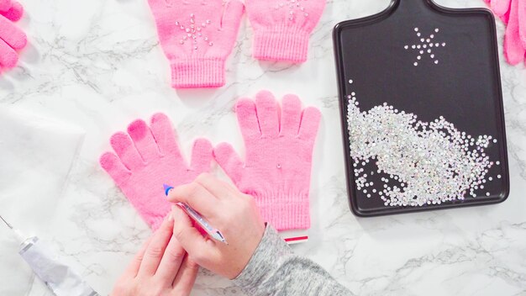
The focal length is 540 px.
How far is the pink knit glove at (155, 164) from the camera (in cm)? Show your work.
Endpoints: (210, 143), (142, 218)
Physical size ≈ 18.4 cm
Size in the image = sqrt((210 - 142)^2 + (218 - 143)^2) = 101 px
Depth = focal length * physical size / size in the image = 540 * 18.4 / 101 = 98.4 cm
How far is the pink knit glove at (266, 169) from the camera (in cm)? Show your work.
Endpoints: (268, 91), (268, 222)
Physical size ≈ 24.1 cm
Size in the image = 222 - 91 = 131 px
Depth = focal length * physical size / size in the image = 540 * 24.1 / 131 = 99.3 cm
